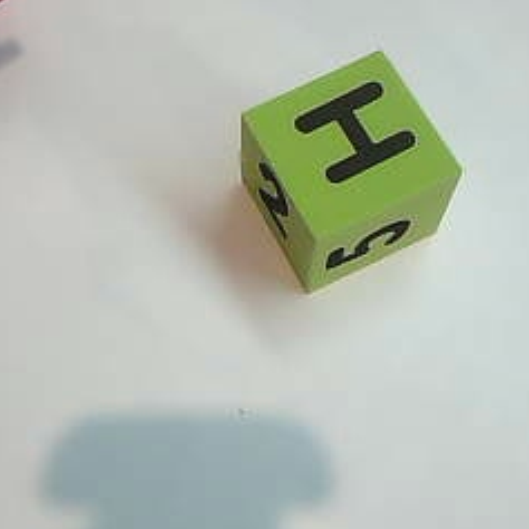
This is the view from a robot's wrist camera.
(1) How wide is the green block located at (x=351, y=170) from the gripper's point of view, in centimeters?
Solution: about 6.2 cm
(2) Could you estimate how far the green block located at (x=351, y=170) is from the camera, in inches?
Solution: about 12.4 in
